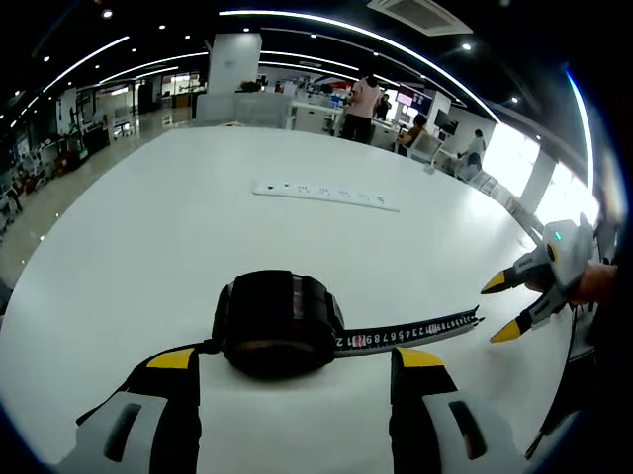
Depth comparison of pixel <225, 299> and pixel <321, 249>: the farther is pixel <321, 249>.
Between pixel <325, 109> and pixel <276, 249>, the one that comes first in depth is pixel <276, 249>.
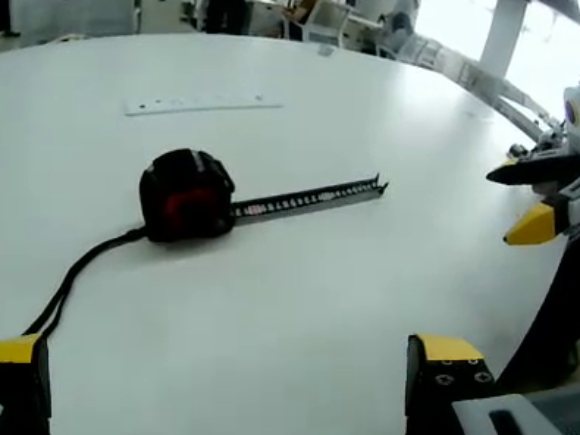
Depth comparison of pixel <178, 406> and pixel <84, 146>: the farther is pixel <84, 146>.
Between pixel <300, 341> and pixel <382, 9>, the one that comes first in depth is pixel <300, 341>.
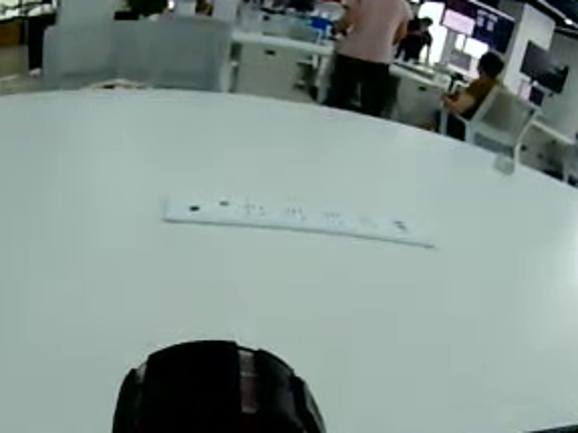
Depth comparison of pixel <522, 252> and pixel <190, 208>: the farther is pixel <522, 252>.
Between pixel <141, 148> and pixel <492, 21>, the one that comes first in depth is pixel <141, 148>.
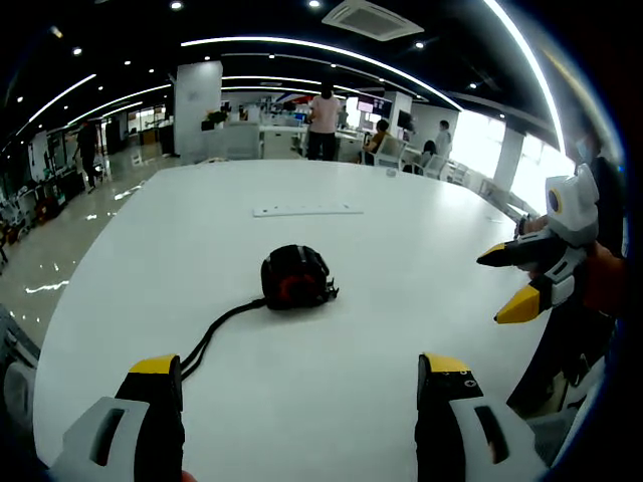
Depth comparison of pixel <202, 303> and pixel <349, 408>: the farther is pixel <202, 303>.
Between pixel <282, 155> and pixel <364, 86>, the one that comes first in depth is pixel <282, 155>.
